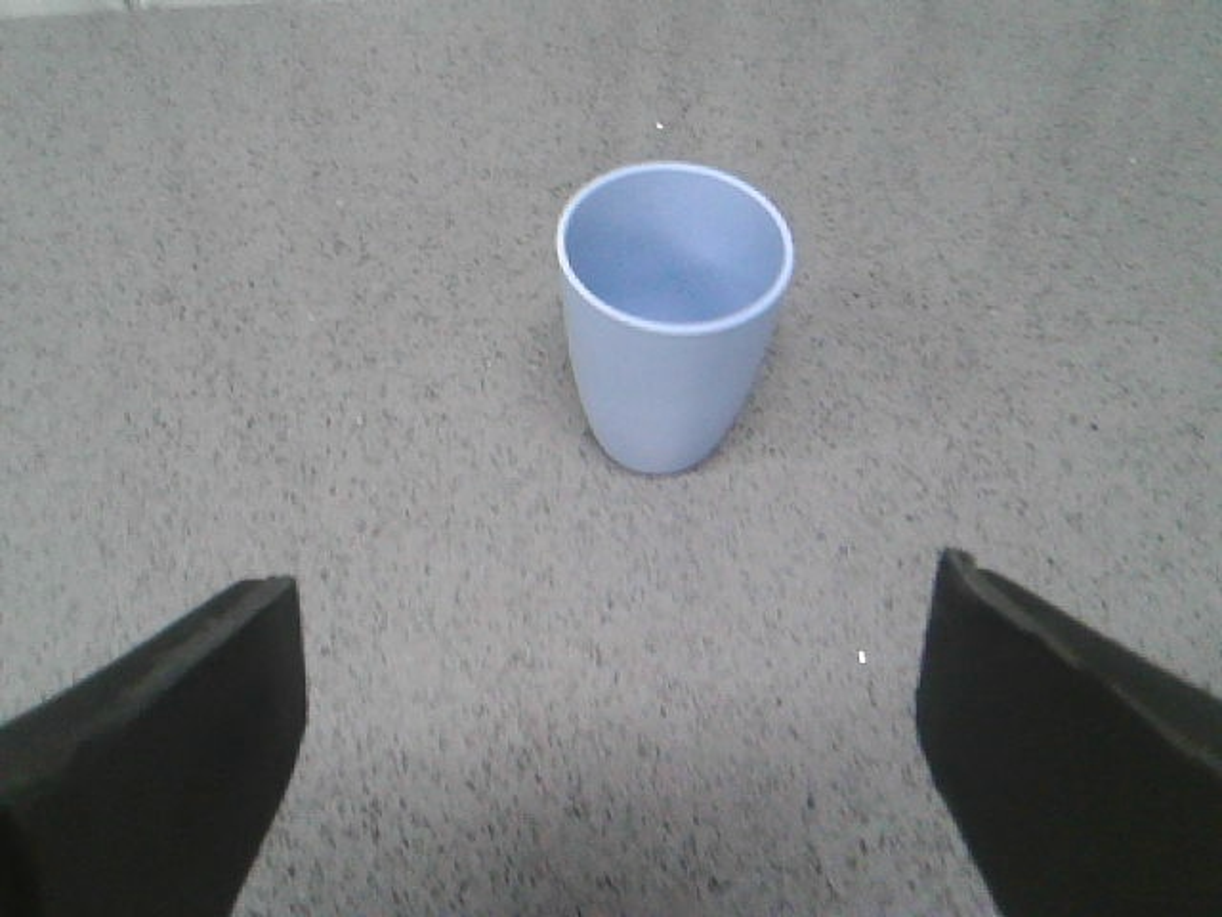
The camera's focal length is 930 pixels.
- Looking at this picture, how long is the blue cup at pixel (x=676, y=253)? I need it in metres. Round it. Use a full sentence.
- The longest measurement of the blue cup at pixel (x=676, y=253) is around 0.11 m.
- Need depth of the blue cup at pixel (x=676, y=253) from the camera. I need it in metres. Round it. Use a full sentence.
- The distance from the camera to the blue cup at pixel (x=676, y=253) is 0.36 m.
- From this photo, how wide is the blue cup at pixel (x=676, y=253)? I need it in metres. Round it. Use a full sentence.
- In reality, the blue cup at pixel (x=676, y=253) is 0.07 m wide.
